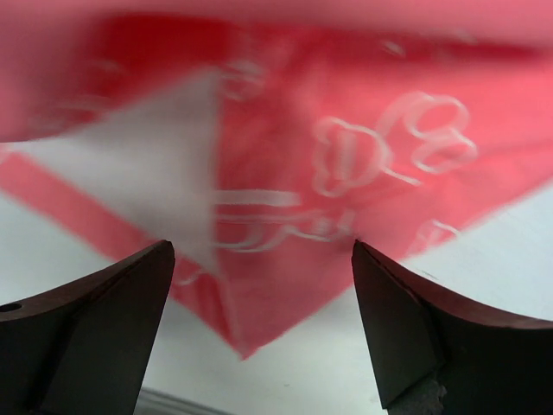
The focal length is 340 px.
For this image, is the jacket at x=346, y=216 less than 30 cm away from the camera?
Yes
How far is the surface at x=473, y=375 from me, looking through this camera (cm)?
Around 6.1 cm
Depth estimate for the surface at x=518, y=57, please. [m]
Around 0.144 m
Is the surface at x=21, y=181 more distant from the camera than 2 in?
Yes
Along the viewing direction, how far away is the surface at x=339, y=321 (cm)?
Around 20.5 cm
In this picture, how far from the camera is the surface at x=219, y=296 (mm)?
Around 188 mm
